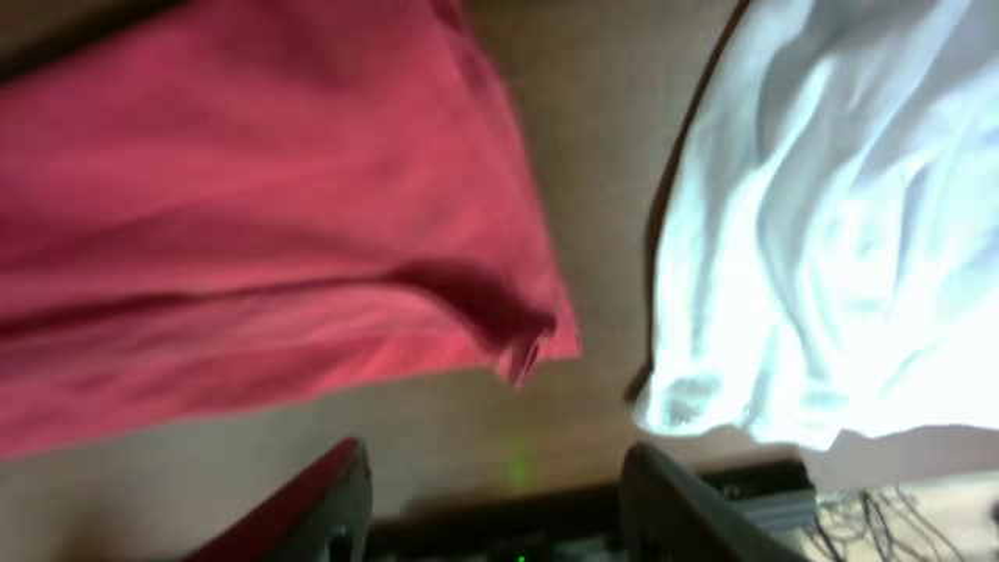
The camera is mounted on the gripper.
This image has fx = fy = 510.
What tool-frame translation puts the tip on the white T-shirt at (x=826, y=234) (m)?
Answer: right: 0.118 / up: 0.011 / forward: 0.100
